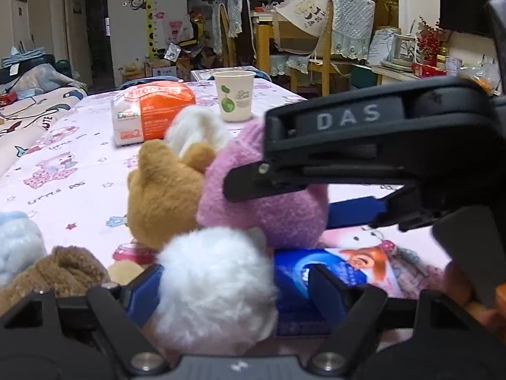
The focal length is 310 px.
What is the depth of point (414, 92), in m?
0.071
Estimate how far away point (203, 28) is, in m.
3.245
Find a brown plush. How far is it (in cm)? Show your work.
Position in the image: (165, 185)
Opposite edges: (151, 247), (175, 153)
Span in the image = √((175 - 151)² + (247 - 153)²) = 97 px
True span ≈ 5.6 cm
Depth = focal length × true span / span in the image = 310 × 5.6 / 97 = 17.9 cm
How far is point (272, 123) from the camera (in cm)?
9.6
